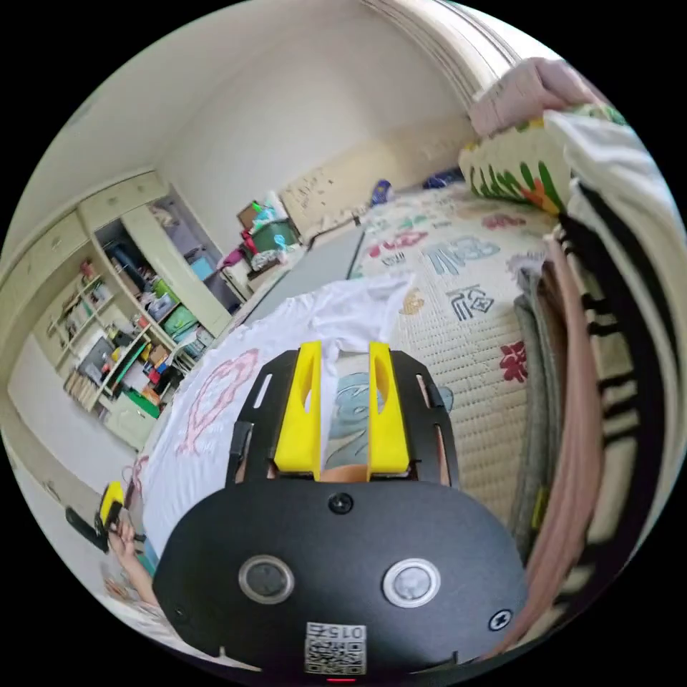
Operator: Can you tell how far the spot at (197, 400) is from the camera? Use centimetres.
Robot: It's 64.4 centimetres away.
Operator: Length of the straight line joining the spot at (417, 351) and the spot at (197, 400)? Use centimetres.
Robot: About 78.0 centimetres.
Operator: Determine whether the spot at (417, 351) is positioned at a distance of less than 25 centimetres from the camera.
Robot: no
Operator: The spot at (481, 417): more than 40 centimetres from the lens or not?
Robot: no
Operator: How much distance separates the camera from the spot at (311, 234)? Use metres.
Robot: 2.285 metres or so.
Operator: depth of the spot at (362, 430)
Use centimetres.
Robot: Its depth is about 29.4 centimetres.
